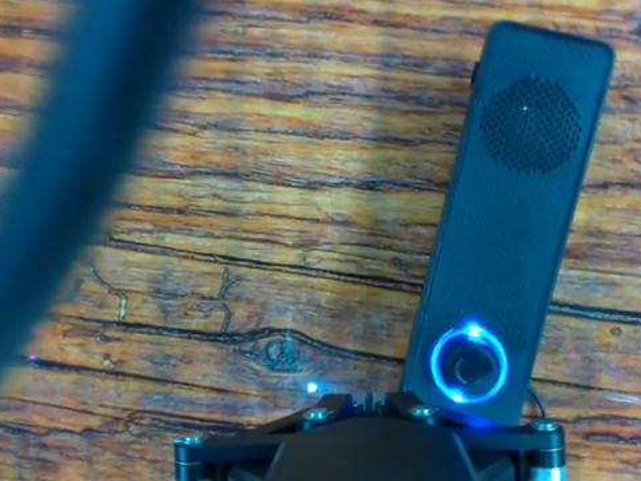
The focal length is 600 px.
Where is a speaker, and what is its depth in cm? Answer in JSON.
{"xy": [542, 74], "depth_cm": 27.5}
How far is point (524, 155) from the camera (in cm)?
27.9
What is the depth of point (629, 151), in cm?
33.7
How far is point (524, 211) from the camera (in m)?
0.280
